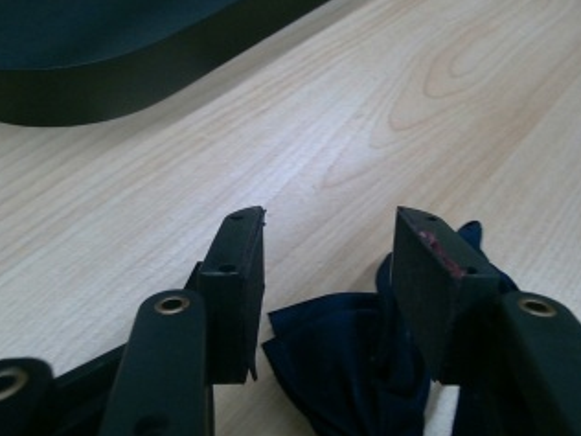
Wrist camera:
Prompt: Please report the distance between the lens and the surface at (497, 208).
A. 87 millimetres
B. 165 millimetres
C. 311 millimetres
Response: B

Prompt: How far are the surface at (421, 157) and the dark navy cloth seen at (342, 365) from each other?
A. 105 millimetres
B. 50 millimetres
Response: A

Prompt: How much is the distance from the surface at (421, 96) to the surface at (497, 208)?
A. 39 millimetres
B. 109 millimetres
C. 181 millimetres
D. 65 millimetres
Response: D

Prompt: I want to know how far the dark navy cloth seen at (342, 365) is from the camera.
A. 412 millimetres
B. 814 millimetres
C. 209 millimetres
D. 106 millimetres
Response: D

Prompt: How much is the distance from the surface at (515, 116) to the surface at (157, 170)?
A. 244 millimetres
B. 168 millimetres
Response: B

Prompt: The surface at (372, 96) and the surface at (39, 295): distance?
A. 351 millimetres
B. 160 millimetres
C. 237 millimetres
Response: B

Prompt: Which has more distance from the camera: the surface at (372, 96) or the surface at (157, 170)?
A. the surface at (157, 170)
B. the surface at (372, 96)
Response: B

